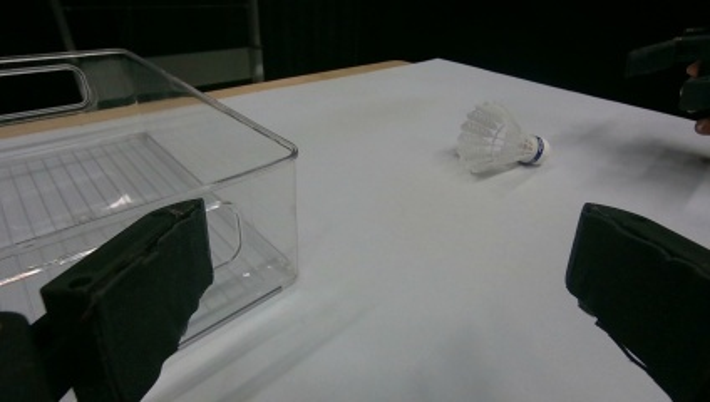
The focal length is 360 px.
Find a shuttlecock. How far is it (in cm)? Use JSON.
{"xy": [498, 139], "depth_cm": 30.3}
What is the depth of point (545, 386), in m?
0.161
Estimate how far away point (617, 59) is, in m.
0.569
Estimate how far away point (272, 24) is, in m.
1.430
